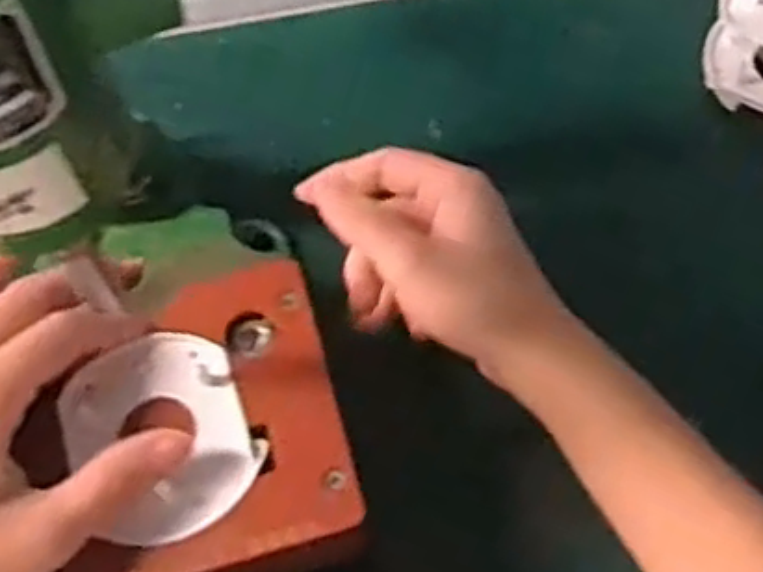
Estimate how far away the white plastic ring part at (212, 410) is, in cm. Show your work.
Endpoints: (119, 345), (203, 531)
Real span ≈ 6.7 cm
Span in the image = √((203 − 119)² + (531 − 345)²) = 204 px
Focal length ≈ 1120 px
Distance from the camera = focal length × real span / span in the image = 1120 × 6.7 / 204 = 36.8 cm
